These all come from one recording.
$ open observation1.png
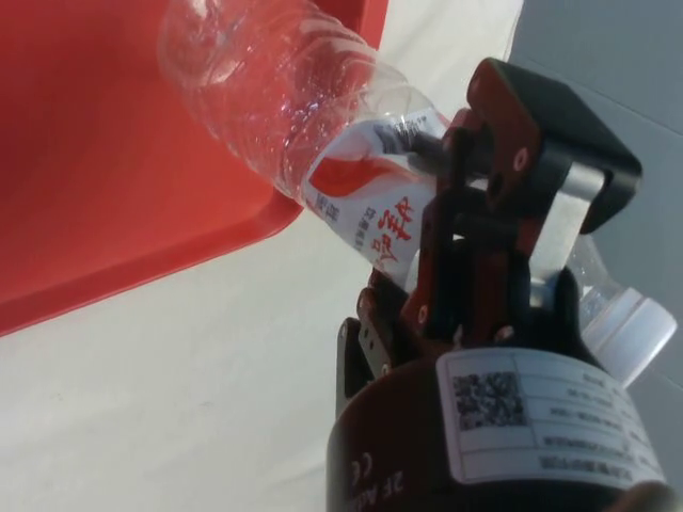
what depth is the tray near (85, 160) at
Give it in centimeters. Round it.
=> 32
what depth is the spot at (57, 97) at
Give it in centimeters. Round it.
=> 29
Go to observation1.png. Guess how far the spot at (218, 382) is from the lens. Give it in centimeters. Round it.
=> 54
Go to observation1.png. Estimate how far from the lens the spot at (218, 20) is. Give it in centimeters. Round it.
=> 26
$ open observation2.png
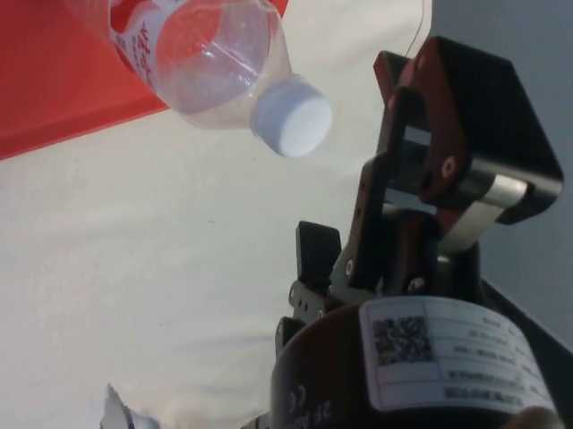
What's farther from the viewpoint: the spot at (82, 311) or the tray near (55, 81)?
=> spot at (82, 311)
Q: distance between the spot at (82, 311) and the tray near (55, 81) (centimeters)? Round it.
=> 27
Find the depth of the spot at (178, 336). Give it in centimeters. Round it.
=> 72
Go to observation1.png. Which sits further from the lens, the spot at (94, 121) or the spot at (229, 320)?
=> spot at (229, 320)
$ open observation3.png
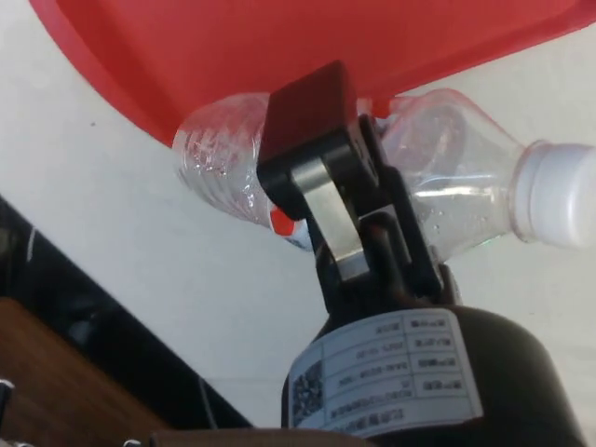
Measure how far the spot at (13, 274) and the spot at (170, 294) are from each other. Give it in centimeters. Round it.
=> 24
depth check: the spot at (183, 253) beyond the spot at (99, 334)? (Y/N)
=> N
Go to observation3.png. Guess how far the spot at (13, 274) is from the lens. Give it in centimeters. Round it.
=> 76
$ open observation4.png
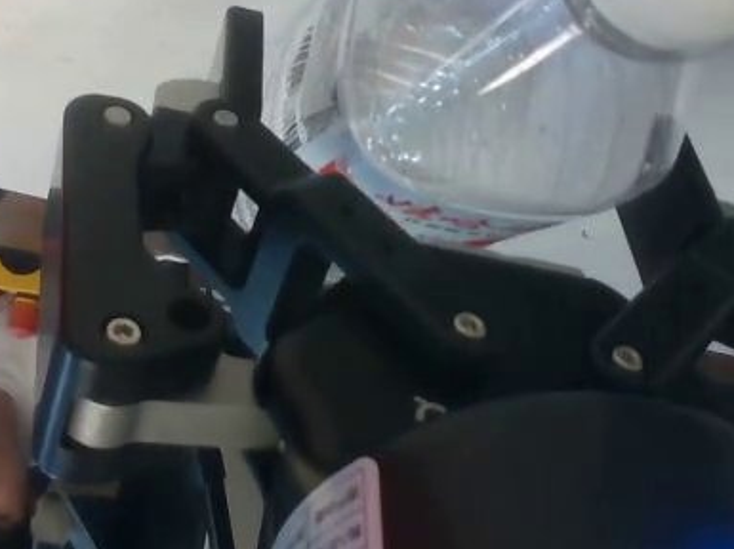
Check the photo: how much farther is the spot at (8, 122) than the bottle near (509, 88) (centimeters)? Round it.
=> 29
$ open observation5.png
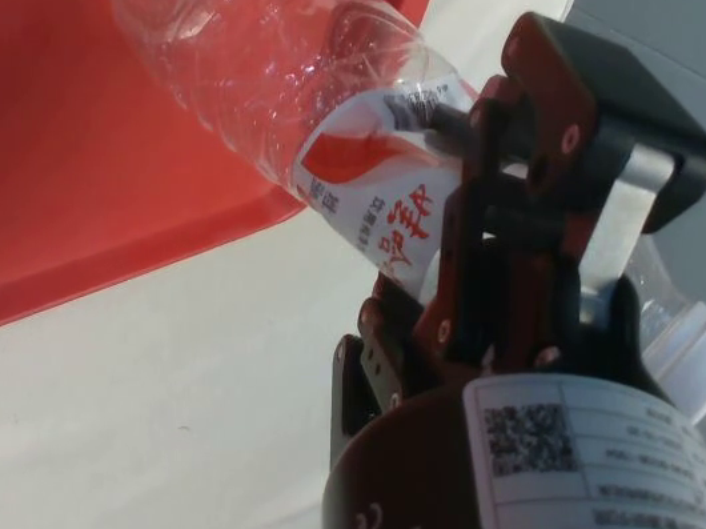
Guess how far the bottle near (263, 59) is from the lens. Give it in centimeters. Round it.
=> 24
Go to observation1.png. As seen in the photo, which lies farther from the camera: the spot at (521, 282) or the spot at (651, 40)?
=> spot at (651, 40)
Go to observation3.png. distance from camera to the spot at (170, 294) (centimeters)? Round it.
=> 67
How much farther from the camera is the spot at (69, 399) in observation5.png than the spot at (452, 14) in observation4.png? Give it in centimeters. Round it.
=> 23
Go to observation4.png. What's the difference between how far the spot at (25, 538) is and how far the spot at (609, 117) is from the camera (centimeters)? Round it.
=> 162
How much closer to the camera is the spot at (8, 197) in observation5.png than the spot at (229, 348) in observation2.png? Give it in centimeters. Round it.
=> 52
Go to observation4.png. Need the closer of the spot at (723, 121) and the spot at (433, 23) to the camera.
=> spot at (433, 23)
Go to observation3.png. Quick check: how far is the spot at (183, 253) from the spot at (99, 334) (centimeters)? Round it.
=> 30
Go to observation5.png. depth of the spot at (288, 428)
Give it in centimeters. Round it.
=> 66
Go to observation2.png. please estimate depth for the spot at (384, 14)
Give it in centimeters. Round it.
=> 57
